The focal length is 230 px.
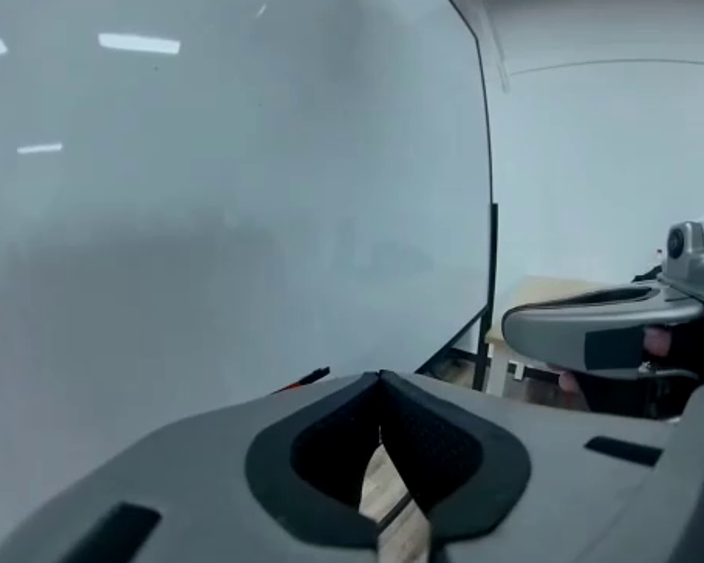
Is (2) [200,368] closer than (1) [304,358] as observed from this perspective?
Yes

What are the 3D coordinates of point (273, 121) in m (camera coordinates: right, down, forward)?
(-0.069, -0.133, 0.166)

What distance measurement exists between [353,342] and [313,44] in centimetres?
33.1

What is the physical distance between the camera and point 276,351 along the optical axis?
207 millimetres

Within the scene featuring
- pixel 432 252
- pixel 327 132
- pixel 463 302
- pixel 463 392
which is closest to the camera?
pixel 463 392

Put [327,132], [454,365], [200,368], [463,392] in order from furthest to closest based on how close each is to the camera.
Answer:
1. [454,365]
2. [327,132]
3. [200,368]
4. [463,392]

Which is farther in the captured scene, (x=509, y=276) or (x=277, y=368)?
(x=509, y=276)

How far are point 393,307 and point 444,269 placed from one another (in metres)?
0.163

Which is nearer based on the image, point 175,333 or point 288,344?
point 175,333

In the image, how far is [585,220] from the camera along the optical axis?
97.7 centimetres

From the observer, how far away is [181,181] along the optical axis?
0.134 m

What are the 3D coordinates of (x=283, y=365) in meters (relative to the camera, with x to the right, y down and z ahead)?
(-0.064, 0.080, 0.214)

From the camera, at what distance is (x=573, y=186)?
98.4cm

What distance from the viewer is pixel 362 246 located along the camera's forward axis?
0.262 m

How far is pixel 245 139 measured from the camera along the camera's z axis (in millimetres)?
156

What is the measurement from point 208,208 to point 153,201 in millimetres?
37

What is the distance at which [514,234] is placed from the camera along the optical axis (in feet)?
4.301

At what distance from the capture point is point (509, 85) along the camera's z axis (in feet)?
3.446

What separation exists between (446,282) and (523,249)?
4.205ft

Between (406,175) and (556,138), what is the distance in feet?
5.018

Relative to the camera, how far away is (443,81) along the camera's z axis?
34.3 centimetres

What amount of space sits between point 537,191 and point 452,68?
1.230 metres

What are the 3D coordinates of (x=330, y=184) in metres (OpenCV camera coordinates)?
(-0.022, -0.095, 0.218)
